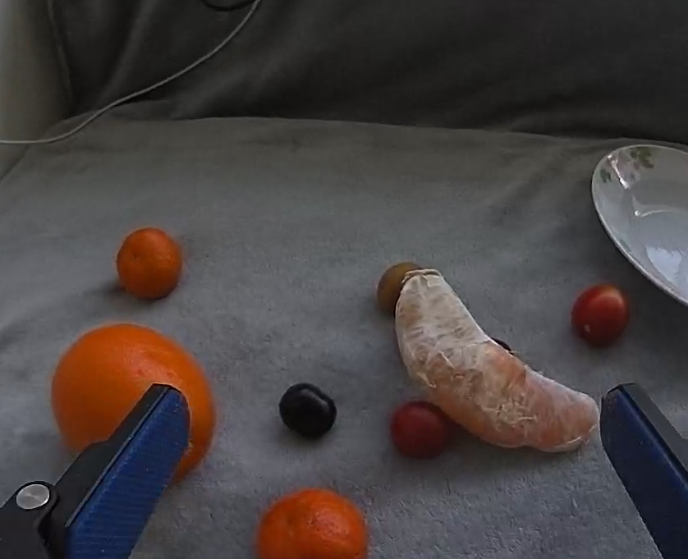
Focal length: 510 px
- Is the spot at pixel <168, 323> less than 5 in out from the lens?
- no
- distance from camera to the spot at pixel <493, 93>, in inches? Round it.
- 15 in, roughly.
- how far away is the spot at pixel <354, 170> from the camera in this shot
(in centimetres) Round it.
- Approximately 33 cm.
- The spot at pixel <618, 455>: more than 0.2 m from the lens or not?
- no
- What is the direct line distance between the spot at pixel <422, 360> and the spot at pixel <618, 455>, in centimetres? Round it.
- Best guess: 11 cm.
